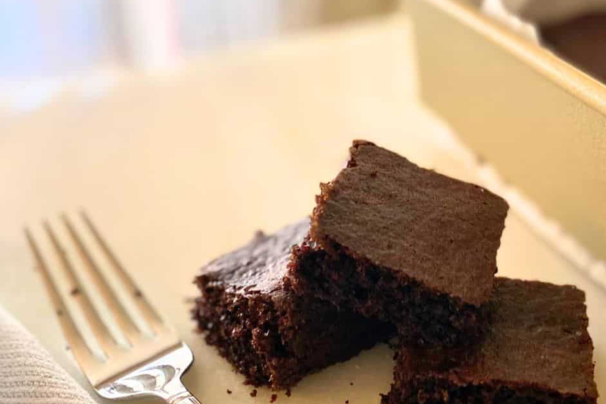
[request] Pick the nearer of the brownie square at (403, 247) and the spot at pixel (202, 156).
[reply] The brownie square at (403, 247)
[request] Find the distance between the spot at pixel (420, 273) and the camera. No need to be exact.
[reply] 274 mm
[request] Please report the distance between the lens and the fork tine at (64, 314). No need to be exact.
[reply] 312 mm
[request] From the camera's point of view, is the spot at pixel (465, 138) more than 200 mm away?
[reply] Yes
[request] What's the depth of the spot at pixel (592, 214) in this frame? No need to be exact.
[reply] 331 mm
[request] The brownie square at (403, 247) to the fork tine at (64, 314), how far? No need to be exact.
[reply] 94 mm
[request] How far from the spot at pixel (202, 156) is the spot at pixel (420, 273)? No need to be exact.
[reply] 155 mm
